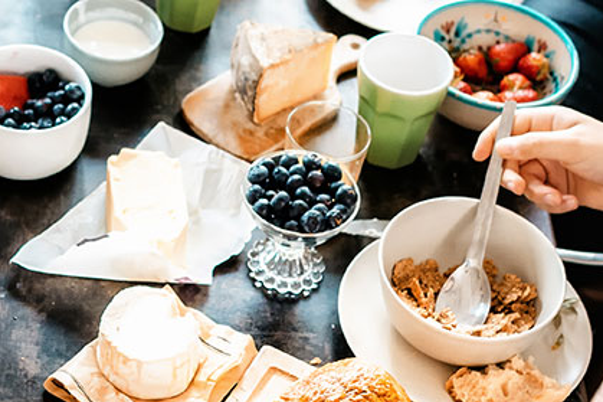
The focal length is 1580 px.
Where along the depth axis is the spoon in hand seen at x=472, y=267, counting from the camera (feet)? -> 4.2
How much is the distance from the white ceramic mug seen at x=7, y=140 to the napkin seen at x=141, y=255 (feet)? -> 0.5
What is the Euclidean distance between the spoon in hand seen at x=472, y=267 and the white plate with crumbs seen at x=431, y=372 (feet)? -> 0.3
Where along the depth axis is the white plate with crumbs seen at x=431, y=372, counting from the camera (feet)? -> 4.1
